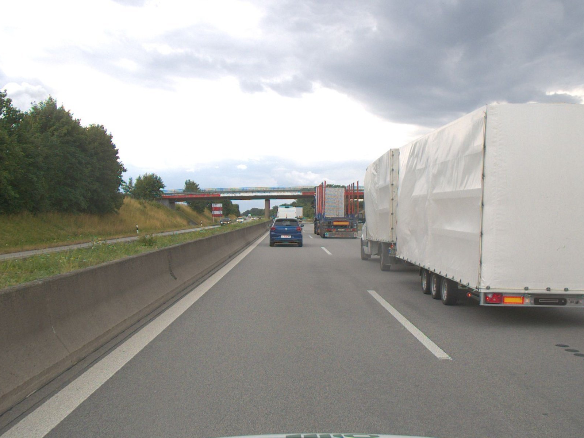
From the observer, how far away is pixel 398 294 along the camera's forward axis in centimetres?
1172

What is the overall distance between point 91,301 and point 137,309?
4.75 feet

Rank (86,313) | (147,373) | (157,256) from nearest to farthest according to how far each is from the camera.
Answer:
1. (147,373)
2. (86,313)
3. (157,256)

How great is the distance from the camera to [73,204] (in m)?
57.4

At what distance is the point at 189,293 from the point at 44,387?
256 inches

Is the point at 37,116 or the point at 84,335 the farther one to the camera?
the point at 37,116

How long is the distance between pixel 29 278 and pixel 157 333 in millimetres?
1735

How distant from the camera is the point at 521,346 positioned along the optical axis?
708 centimetres

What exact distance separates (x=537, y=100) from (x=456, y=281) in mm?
3728

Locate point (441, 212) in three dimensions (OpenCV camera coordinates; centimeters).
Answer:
(269, -11, 1056)

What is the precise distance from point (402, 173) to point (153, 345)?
906 centimetres

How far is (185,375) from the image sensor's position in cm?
583

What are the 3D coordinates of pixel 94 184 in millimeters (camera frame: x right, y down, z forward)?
(-21328, -3564, 64041)

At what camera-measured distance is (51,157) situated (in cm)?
5214

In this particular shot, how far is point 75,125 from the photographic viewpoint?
58.3m

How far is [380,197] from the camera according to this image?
1735 centimetres

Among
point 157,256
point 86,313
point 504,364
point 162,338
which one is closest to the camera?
point 504,364

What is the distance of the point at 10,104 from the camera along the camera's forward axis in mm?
47964

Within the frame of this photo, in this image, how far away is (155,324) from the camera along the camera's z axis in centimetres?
846

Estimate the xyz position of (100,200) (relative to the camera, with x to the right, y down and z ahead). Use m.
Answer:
(-21.13, -1.98, 65.35)

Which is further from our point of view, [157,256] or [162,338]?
[157,256]

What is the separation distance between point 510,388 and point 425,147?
6974 mm

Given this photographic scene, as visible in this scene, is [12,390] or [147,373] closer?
[12,390]
